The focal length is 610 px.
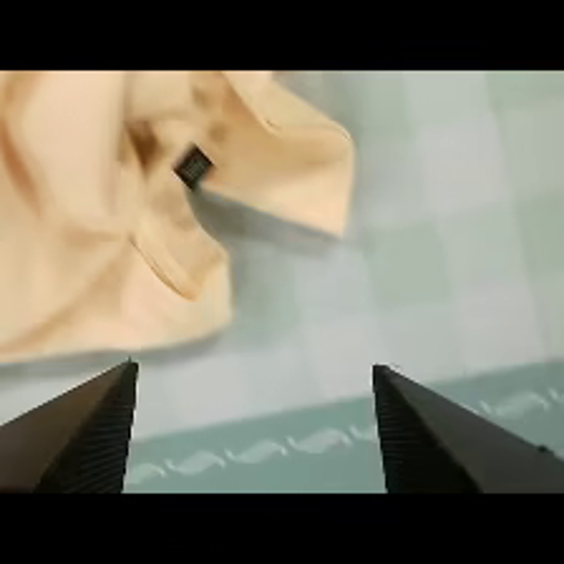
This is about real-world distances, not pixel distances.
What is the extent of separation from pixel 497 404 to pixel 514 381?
1.5 centimetres

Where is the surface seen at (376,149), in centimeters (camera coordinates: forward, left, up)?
(29.7, -5.6, 7.0)

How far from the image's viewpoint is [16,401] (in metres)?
0.335

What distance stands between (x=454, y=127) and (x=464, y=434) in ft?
0.774

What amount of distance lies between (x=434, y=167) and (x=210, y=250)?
4.61 inches

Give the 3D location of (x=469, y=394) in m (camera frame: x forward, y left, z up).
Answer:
(0.312, -0.107, -0.053)

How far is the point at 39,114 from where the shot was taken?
25.6 centimetres

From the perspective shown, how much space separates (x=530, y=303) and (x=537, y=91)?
0.336 feet

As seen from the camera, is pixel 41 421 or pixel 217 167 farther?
pixel 217 167

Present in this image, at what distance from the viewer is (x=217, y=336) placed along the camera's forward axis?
31.8 centimetres

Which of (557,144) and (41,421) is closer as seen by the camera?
(41,421)

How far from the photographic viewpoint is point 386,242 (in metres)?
0.304

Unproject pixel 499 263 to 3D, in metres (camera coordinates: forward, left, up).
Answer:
(0.302, -0.118, 0.014)

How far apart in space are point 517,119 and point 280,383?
0.576 feet

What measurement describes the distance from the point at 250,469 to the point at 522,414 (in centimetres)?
14.5

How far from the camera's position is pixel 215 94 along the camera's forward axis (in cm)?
27.6

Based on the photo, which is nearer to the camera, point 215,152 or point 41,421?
point 41,421

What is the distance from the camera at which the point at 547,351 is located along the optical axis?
1.003 feet

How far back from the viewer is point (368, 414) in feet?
1.039

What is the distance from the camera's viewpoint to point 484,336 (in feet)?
1.008

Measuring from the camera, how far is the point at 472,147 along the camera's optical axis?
0.294 metres
